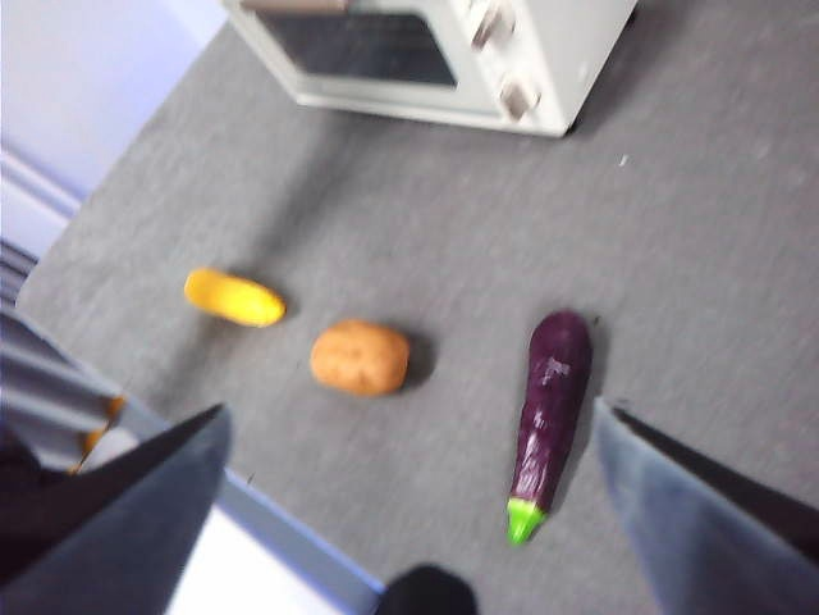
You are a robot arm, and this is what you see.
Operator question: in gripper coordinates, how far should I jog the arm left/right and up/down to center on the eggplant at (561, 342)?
0.102 m right, 0.102 m down.
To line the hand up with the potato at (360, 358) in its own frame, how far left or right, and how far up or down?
0.047 m left, 0.133 m down.
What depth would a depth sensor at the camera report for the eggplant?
Roughly 0.413 m.
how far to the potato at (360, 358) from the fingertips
Roughly 0.331 m.
